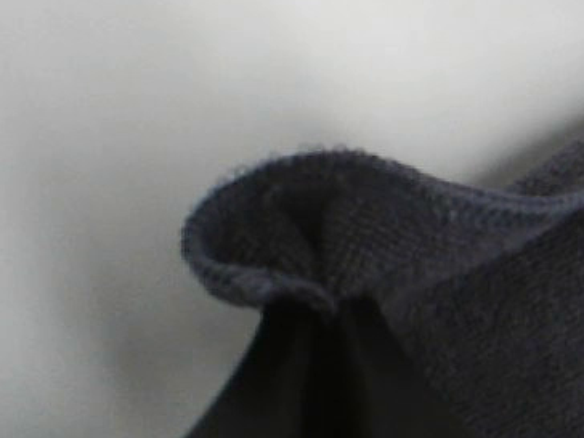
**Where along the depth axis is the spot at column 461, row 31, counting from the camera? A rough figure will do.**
172 mm.

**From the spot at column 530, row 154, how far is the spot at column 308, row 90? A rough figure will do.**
51 mm.

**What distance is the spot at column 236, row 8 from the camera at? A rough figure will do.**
164 mm.

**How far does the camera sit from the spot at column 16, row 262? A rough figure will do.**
150 mm.

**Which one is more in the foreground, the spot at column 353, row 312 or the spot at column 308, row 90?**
The spot at column 353, row 312.

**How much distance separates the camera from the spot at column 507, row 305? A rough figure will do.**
172 mm.

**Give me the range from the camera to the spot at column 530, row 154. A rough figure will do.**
171 mm.

